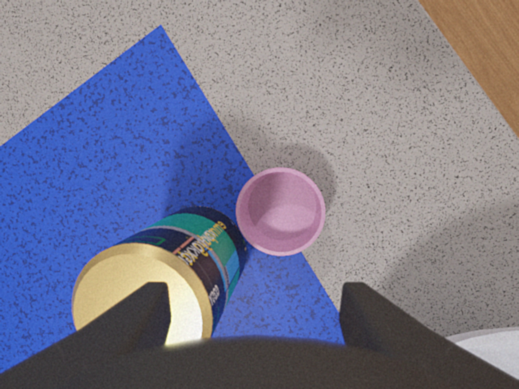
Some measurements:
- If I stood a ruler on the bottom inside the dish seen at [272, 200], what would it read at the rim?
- 20 mm.
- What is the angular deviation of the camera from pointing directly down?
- 11 deg.
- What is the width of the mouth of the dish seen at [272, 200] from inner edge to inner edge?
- 56 mm.
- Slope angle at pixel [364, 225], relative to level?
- 0 deg.
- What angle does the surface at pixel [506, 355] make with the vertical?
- 39 deg.
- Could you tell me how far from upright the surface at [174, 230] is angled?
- 0 deg.
